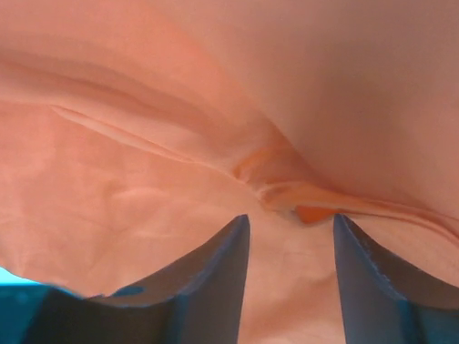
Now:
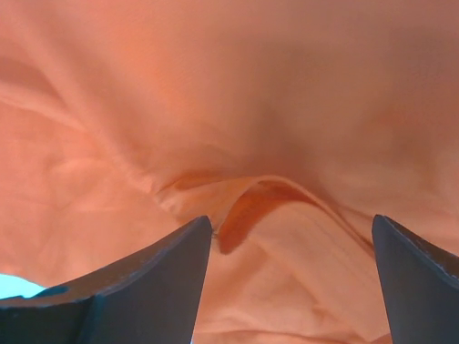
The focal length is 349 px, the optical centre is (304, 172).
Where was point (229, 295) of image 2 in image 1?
[277, 325]
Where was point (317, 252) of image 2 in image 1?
hidden
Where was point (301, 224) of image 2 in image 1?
hidden
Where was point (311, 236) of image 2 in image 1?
hidden
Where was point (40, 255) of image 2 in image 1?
[89, 271]
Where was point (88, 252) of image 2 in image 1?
[140, 274]
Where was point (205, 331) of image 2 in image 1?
out of view
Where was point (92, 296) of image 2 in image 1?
on the gripper
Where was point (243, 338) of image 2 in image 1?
out of view
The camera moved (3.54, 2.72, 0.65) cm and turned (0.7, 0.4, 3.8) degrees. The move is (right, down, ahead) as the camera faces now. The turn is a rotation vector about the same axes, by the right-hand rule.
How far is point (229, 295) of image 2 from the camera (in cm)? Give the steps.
Match in image 1: (277, 325)
Lens distortion: small
Without the rotation = (277, 325) rotated by (-0.7, -0.4, -3.8) degrees = (285, 332)
Shift in x = 285 - 229 = 56 px
Pixels from centre = 285 - 304 = -19 px
Depth = (focal length * move right - pixels from centre * move ahead) / shift = (349 * 3.54 - (-19) * 0.65) / 56 = (1235.46 - (-12.35)) / 56 = 1247.81 / 56 = 22.3 cm
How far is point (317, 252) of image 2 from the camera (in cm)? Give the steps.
Match in image 1: hidden, so can't triangulate
Depth ≈ 20.7 cm
